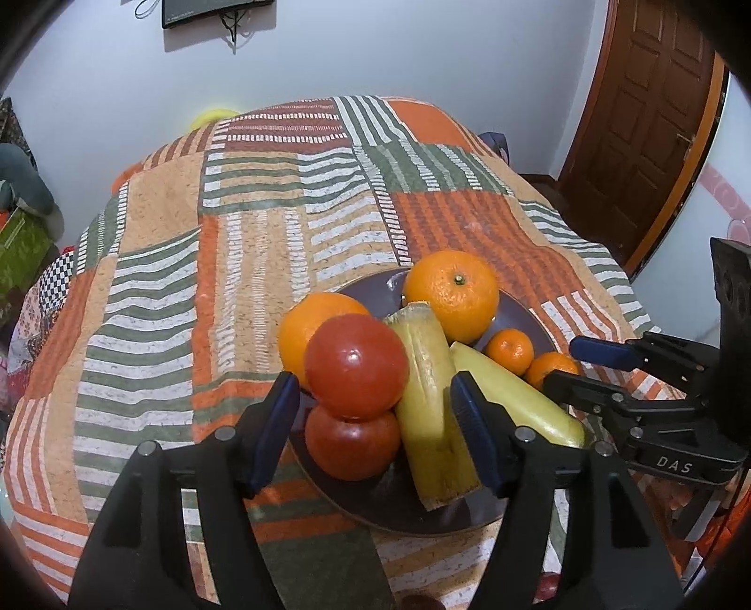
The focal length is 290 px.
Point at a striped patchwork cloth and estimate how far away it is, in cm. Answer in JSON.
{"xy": [259, 210], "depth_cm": 28.3}
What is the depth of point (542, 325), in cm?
19.6
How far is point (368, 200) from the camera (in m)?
0.29
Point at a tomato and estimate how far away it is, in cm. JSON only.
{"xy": [356, 359], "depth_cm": 10.9}
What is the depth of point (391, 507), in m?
0.13
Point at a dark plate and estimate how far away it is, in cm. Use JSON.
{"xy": [387, 503], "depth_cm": 13.1}
